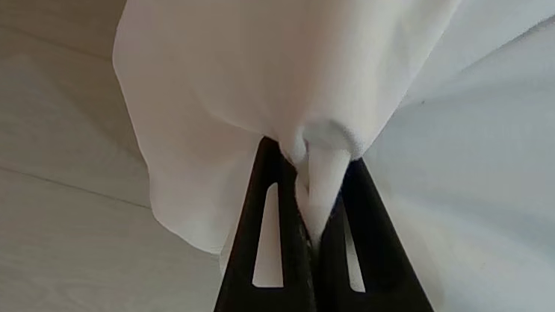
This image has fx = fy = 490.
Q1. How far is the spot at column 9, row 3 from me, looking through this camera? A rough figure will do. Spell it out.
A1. seventy centimetres

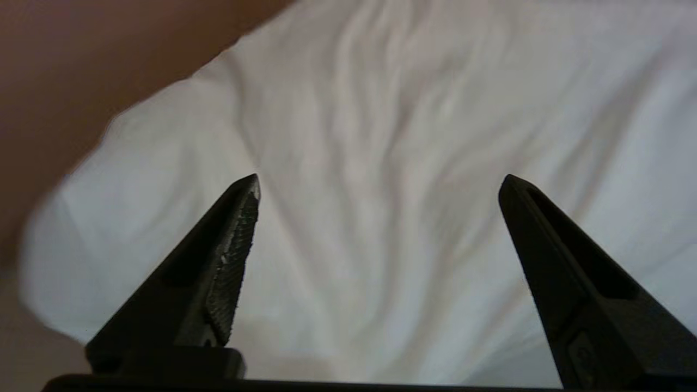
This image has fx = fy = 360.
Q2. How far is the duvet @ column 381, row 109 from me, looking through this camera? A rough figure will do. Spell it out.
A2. fifty-three centimetres

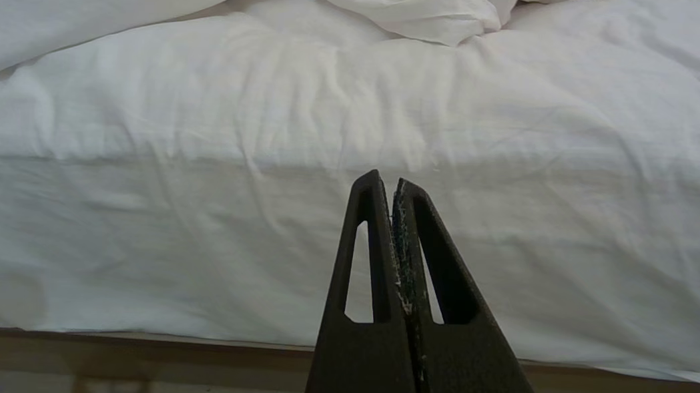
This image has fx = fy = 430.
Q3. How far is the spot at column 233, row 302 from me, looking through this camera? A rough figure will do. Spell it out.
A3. forty-one centimetres

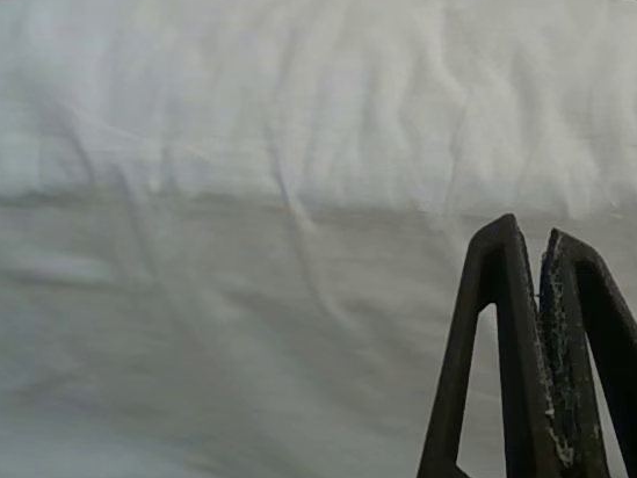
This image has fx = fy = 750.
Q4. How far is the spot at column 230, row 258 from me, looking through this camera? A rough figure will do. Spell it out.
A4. thirty-six centimetres

